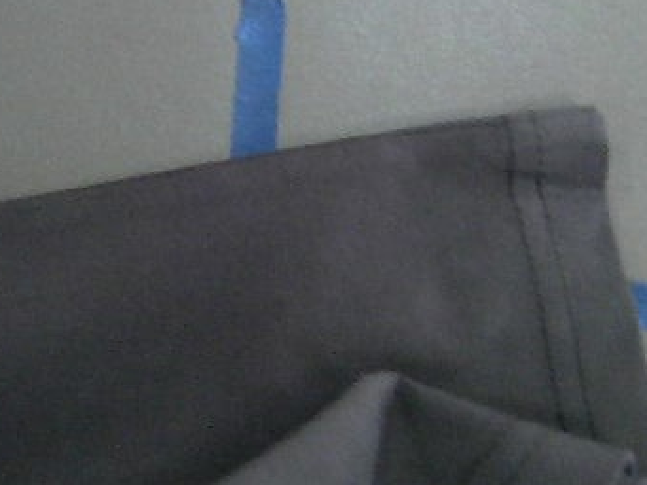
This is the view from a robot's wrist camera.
Calculate the distance from point (564, 188) to point (554, 125). [millimeters] No need to be exact. Return JSON.
=> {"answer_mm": 14}
please estimate depth for point (221, 207)
[millimeters] No need to be exact. Return JSON.
=> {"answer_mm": 185}
Give the depth of point (18, 404) relative to the camera. [millimeters] No need to be exact. Return JSON.
=> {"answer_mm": 174}
